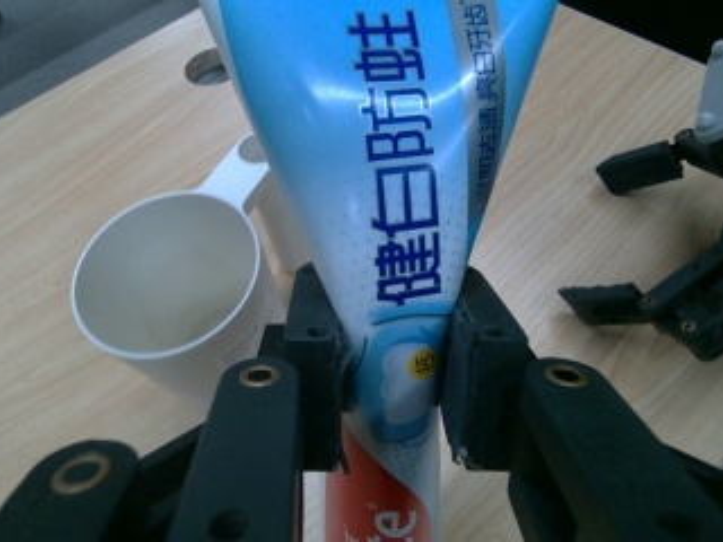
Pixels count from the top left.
Operator: What's the depth of the spot at x=19, y=434 in this frame?
Robot: Around 25.4 cm.
Operator: Is the white cup near x=166, y=290 in front of the spot at x=543, y=409, as seen from the camera?
Robot: No.
Operator: The spot at x=421, y=317 is it farther from camera than the spot at x=193, y=351?
Robot: No.
